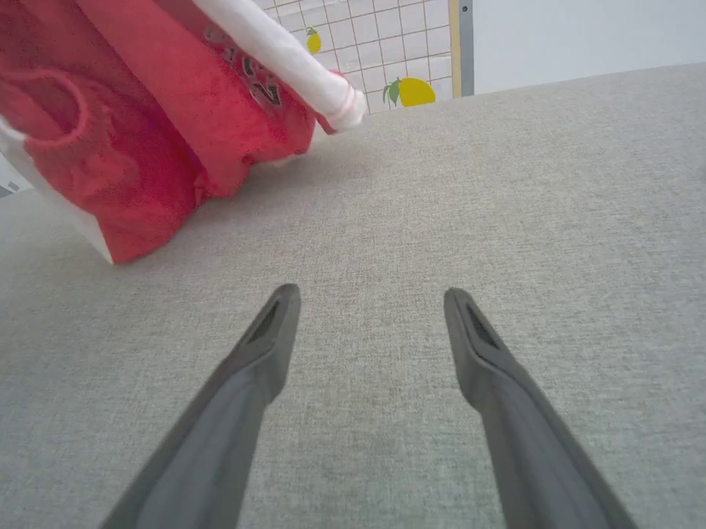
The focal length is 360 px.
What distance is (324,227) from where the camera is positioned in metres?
0.224

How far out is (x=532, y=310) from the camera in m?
0.157

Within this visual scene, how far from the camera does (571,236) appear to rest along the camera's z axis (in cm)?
18.1

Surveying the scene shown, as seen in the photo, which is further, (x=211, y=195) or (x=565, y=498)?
(x=211, y=195)

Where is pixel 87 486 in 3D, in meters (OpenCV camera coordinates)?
(-0.102, 0.085, 0.137)

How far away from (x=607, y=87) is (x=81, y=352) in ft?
1.379

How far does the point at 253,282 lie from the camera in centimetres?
20.0

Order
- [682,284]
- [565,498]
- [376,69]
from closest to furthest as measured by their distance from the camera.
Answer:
1. [565,498]
2. [682,284]
3. [376,69]

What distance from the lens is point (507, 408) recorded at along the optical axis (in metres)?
0.070

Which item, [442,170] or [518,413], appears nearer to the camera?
[518,413]

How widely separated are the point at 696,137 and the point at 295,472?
0.296m

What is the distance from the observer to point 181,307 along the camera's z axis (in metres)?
0.194

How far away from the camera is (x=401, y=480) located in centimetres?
12.2

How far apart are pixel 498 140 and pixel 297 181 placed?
0.496 feet

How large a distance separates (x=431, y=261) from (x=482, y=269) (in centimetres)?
2.5

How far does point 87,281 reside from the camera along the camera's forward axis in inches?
9.16

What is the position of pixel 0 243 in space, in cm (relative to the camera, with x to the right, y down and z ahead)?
(-31.8, -1.9, 32.1)
